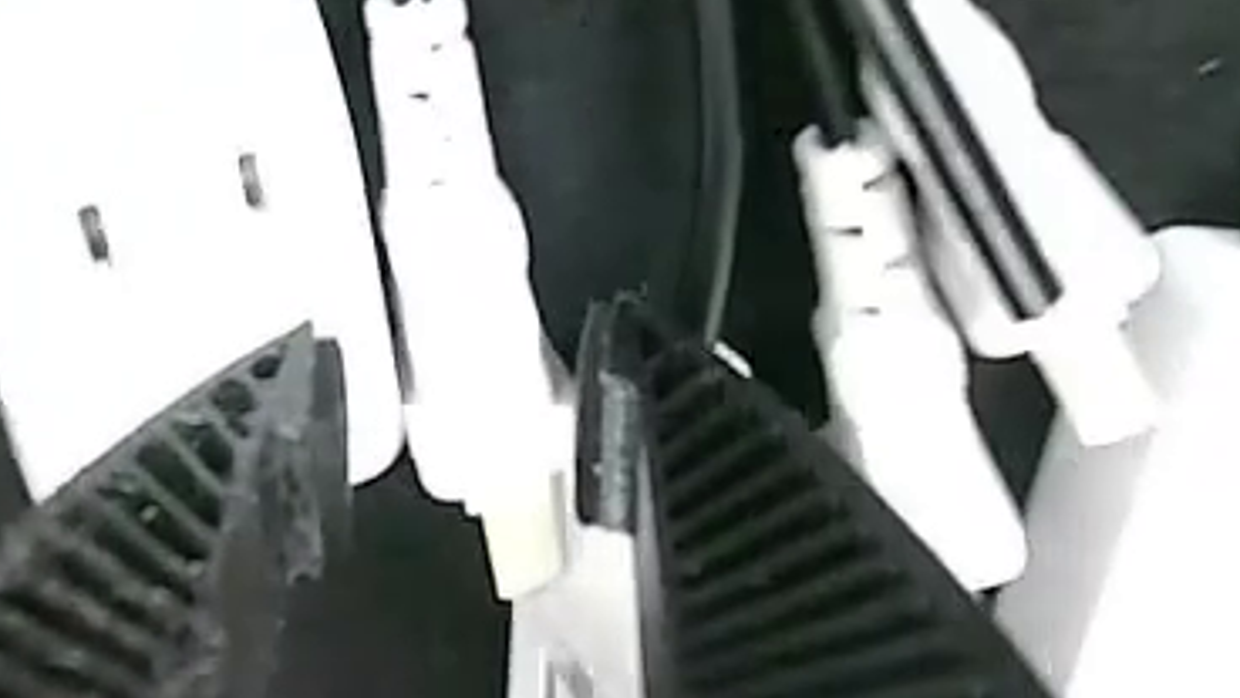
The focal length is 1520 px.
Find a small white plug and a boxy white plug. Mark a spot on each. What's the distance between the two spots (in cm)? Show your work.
Small white plug: at (490, 423), depth ≈ 12.9 cm
Boxy white plug: at (136, 146), depth ≈ 12.2 cm
Gap across the image ≈ 3.7 cm
Depth gap = 12.9 − 12.2 = 0.7 cm
Total distance = √(gap across the image² + depth gap²) = √(3.7² + 0.7²) = 3.8 cm
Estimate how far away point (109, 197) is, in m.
0.123
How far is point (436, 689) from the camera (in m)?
0.159
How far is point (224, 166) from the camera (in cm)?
12.4
